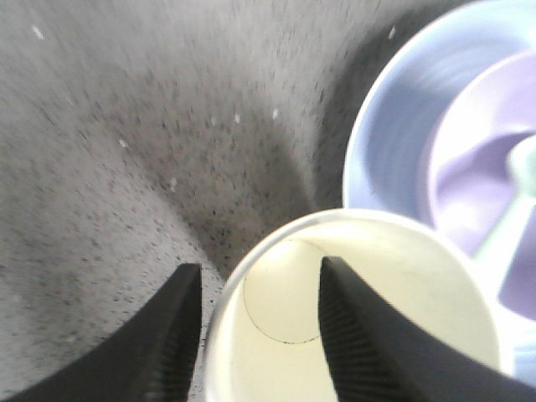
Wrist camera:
Left or right of the claw is the spoon at (496, 253)? Answer: Right
Is the fingertip distance to the cup shorter than 50 mm? (yes/no) Answer: No
How far back from the lens is the spoon at (496, 253)? Answer: Around 189 mm
